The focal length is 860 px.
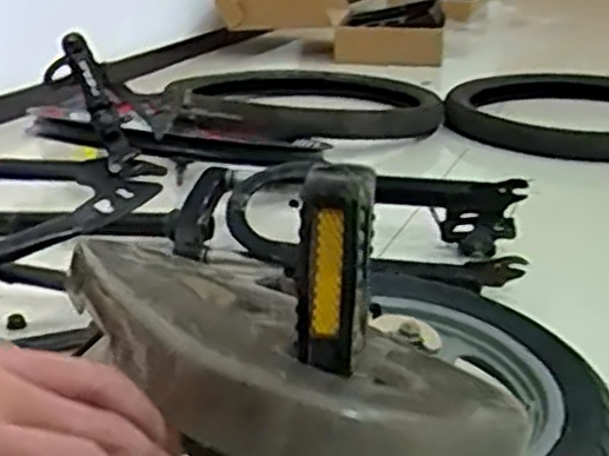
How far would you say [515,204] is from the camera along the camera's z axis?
94.8cm

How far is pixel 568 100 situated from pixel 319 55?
647mm

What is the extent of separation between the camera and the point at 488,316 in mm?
668

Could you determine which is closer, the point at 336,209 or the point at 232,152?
the point at 336,209

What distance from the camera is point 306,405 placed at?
0.260m

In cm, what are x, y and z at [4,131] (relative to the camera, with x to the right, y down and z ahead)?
(-40.3, -12.9, 116.8)

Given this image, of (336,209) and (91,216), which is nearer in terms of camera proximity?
(336,209)

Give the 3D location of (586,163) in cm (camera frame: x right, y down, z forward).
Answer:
(45.8, -10.5, 140.9)

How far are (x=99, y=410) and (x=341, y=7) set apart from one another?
1.920 metres

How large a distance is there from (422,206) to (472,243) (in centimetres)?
7.1

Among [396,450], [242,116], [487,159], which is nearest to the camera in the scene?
[396,450]

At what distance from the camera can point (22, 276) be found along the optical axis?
2.613 ft

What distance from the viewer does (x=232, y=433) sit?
268 mm

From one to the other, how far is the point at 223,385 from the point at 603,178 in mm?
1266

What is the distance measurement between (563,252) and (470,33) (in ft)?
5.136

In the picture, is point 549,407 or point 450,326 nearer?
point 549,407

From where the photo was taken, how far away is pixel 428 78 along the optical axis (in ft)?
6.073

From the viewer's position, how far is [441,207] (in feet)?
3.138

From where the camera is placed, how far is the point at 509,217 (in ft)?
3.156

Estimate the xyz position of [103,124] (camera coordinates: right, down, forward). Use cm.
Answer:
(-16.6, -8.5, 71.7)

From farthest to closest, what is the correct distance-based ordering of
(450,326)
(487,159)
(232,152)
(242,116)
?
(487,159) → (242,116) → (232,152) → (450,326)

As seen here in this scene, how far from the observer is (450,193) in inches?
36.72
